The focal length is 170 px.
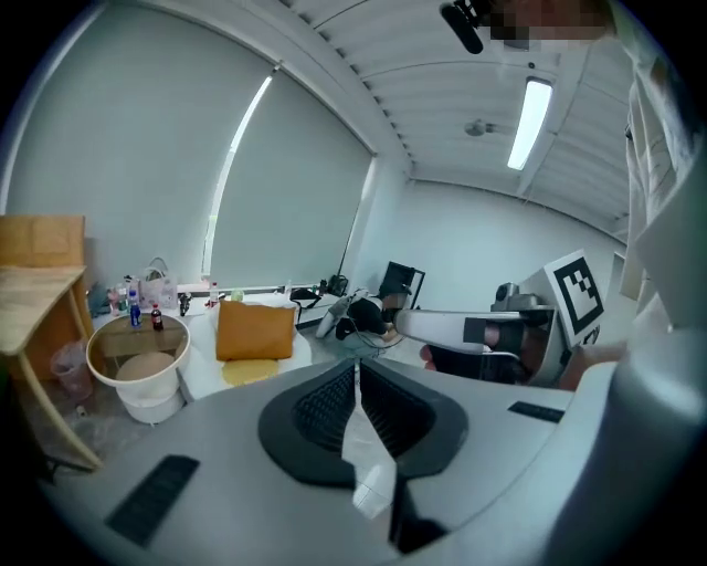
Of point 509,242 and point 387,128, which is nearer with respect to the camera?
point 387,128

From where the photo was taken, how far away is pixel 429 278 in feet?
8.995

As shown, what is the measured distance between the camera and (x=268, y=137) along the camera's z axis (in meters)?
1.034

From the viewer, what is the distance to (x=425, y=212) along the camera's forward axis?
270.2 cm

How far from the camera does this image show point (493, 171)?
72.24 inches

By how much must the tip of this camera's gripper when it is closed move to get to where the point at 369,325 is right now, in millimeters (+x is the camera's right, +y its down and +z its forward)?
(112, 345, 1349)

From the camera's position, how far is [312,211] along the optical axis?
1697 millimetres

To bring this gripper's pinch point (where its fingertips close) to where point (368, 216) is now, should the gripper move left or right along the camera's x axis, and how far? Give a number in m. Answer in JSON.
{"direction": "right", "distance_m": 0.164}

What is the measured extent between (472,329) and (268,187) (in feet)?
5.388

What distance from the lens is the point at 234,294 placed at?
1.177 m

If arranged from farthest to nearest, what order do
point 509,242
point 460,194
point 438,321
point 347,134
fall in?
point 460,194
point 509,242
point 347,134
point 438,321

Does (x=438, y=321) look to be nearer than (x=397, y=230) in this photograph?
Yes

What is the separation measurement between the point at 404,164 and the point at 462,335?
125.01 inches

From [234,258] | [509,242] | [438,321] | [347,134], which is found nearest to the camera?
[438,321]

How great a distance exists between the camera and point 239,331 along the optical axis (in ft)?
2.928

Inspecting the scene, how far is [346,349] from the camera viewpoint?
154.9 cm

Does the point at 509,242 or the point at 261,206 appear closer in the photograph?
the point at 261,206

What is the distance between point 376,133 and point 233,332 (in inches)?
101.52

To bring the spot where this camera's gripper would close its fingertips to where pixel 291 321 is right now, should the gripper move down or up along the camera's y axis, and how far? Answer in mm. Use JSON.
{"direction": "down", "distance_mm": 231}

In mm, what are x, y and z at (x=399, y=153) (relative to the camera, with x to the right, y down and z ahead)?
(671, -1995, 2168)

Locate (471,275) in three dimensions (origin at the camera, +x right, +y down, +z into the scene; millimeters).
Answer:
(1877, -89, 2402)

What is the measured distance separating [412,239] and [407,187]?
1.023 metres

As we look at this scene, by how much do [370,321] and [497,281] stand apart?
2.286 metres

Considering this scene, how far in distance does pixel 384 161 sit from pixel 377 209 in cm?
71.6

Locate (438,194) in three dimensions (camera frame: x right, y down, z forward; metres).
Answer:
(1.447, -1.546, 2.574)

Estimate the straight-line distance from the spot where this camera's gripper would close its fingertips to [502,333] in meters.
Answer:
0.117

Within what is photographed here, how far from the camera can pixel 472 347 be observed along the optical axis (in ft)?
0.373
